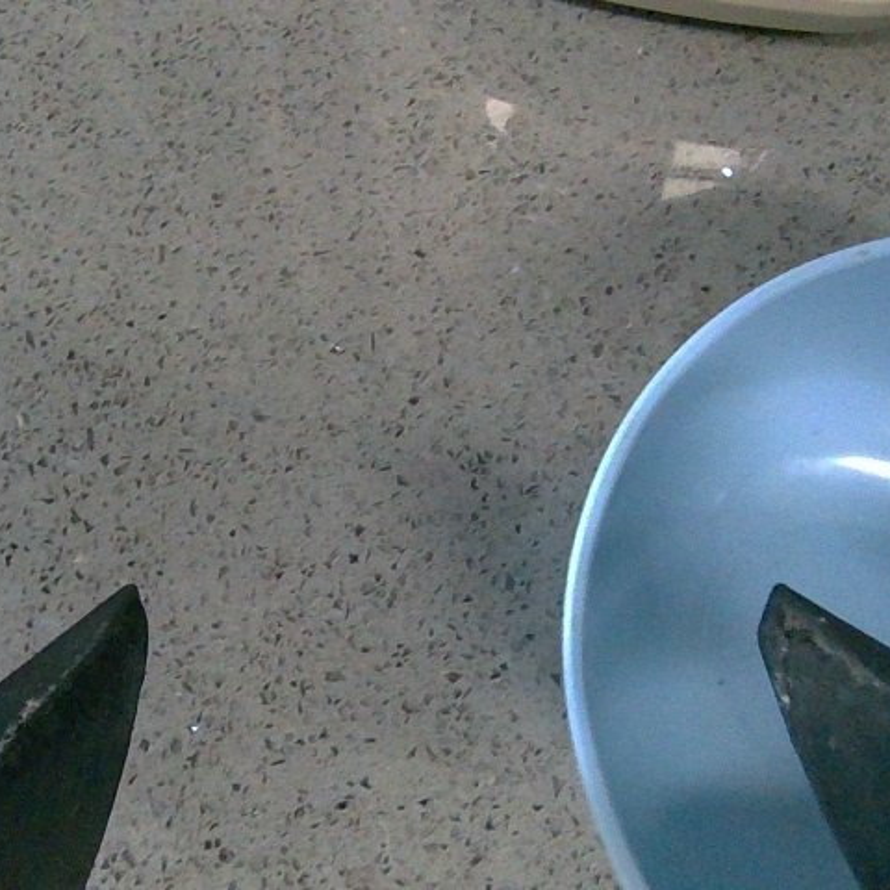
Is the tool tip left of the blue bowl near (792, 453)?
Answer:
yes
How much farther forward along the gripper's axis is the blue bowl than the fingertips? A rough figure will do.
Answer:
6 cm
